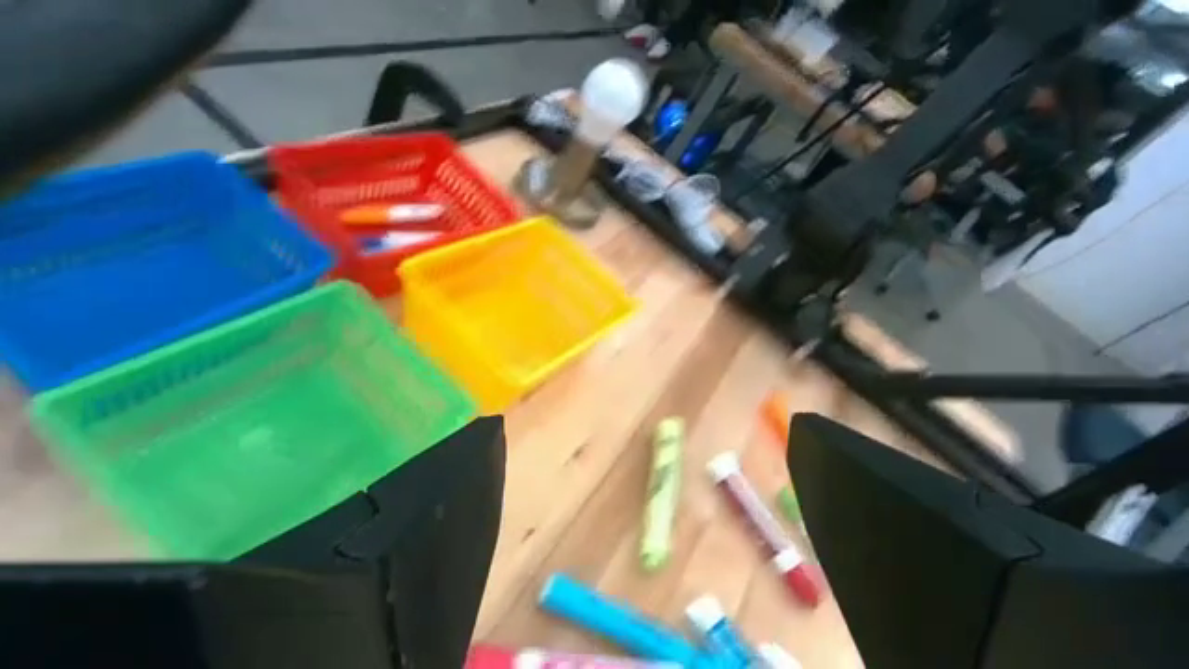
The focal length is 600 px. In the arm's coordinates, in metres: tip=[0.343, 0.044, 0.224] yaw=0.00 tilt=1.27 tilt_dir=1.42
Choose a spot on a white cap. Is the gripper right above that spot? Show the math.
White cap: pixel (703, 612)
Going straight down, the gripper lands: below the image
Offset right in the image ≈ 0.161 m
Offset up in the image ≈ 0.102 m
Image right, in the arm's axes = (cos(yaw), sin(yaw)) = (cos(0.00), sin(0.00)) = (1.000, 0.000)
Image up, in the arm's axes = (-sin(yaw), cos(yaw)) = (0.000, 1.000)
Move = offset right × image right + offset up × image up = 0.161 × (1.000, 0.000) + 0.102 × (0.000, 1.000) = (0.161, 0.102) m
Goal = tip + move = (0.343, 0.044) + (0.161, 0.102) = (0.504, 0.146) m
Distance to move = √(0.161² + 0.102²) = 0.191 m
Lined up (within 0.02 m)? 0.191 ≥ 0.02, so no
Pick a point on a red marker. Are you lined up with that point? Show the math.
Red marker: pixel (729, 476)
Going straight down, the gripper lands: below the image
Offset right in the image ≈ 0.197 m
Offset up in the image ≈ 0.211 m
Image right, in the arm's axes = (cos(yaw), sin(yaw)) = (cos(0.00), sin(0.00)) = (1.000, 0.000)
Image up, in the arm's axes = (-sin(yaw), cos(yaw)) = (0.000, 1.000)
Move = offset right × image right + offset up × image up = 0.197 × (1.000, 0.000) + 0.211 × (0.000, 1.000) = (0.197, 0.211) m
Goal = tip + move = (0.343, 0.044) + (0.197, 0.211) = (0.540, 0.255) m
Distance to move = √(0.197² + 0.211²) = 0.289 m
Lined up (within 0.02 m)? 0.289 ≥ 0.02, so no
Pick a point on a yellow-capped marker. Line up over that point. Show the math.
Yellow-capped marker: pixel (671, 428)
Going straight down, the gripper lands: below the image
Offset right in the image ≈ 0.148 m
Offset up in the image ≈ 0.237 m
Image right, in the arm's axes = (cos(yaw), sin(yaw)) = (cos(0.00), sin(0.00)) = (1.000, 0.000)
Image up, in the arm's axes = (-sin(yaw), cos(yaw)) = (0.000, 1.000)
Move = offset right × image right + offset up × image up = 0.148 × (1.000, 0.000) + 0.237 × (0.000, 1.000) = (0.148, 0.237) m
Goal = tip + move = (0.343, 0.044) + (0.148, 0.237) = (0.491, 0.281) m
Distance to move = √(0.148² + 0.237²) = 0.279 m
Already lined up (within 0.02 m)? 0.279 ≥ 0.02, so no
